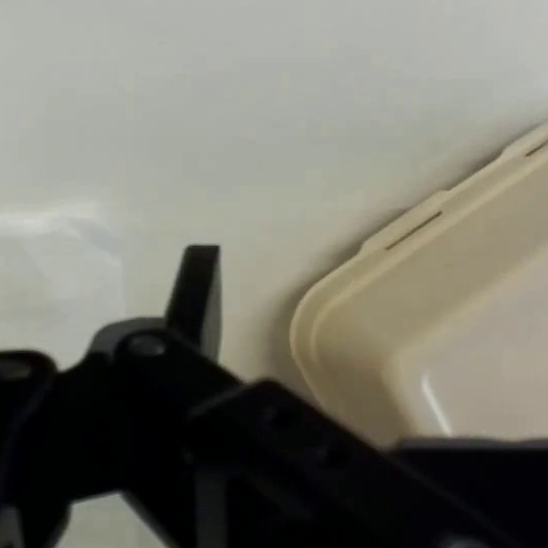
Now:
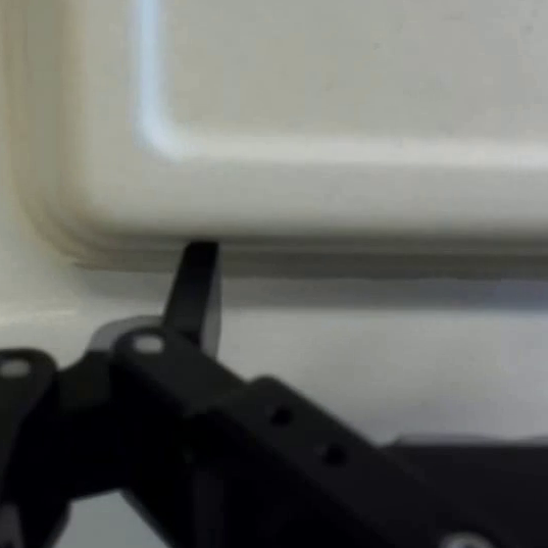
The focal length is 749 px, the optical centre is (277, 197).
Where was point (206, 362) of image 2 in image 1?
on the gripper
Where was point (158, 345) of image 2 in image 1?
on the gripper
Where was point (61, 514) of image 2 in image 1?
on the gripper
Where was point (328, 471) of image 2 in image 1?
on the gripper
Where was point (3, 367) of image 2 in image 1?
on the gripper
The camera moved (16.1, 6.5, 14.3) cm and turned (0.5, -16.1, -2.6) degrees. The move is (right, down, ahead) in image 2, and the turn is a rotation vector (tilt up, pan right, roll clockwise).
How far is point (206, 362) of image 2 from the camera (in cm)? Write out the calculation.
In image 1: it moves with the camera, so can't triangulate
Depth ≈ 11.1 cm
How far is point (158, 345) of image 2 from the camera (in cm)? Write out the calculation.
In image 1: it moves with the camera, so can't triangulate
Depth ≈ 11.5 cm
